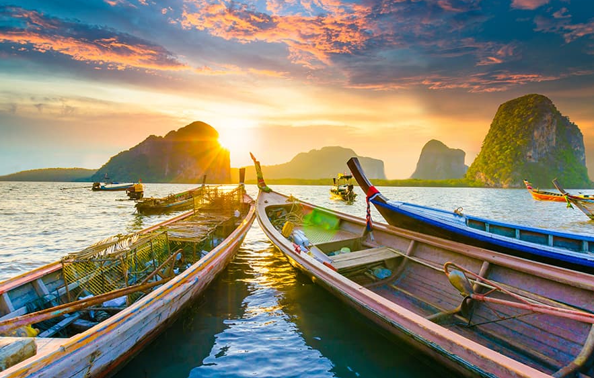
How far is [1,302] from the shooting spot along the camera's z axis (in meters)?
4.25

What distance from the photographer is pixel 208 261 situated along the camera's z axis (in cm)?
627

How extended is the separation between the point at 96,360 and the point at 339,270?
4481 millimetres

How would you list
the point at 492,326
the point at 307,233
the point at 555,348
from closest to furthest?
the point at 555,348 < the point at 492,326 < the point at 307,233

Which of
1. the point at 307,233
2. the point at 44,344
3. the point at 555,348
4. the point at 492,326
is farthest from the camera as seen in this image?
the point at 307,233

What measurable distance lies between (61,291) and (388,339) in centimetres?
603

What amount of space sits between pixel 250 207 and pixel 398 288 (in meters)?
10.7

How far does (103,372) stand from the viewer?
11.1 feet

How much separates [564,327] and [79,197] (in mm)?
66456

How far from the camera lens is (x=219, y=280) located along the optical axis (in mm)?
8436

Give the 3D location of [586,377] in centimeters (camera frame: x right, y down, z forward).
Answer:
(345, 226, 332)

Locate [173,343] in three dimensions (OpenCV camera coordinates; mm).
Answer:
(-2278, 2860, 5065)

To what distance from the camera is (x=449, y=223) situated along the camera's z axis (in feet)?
22.4

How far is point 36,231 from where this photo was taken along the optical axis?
17.3 m

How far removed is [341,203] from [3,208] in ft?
134

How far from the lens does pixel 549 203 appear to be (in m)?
45.5

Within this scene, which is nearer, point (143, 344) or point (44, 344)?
point (44, 344)

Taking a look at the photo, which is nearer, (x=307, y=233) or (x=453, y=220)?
(x=453, y=220)

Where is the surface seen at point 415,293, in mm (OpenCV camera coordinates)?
(2527, 2239, 5930)

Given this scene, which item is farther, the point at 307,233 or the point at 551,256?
the point at 307,233

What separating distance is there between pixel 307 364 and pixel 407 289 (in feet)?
9.19

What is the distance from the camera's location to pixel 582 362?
135 inches

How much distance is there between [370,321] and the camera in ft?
15.8
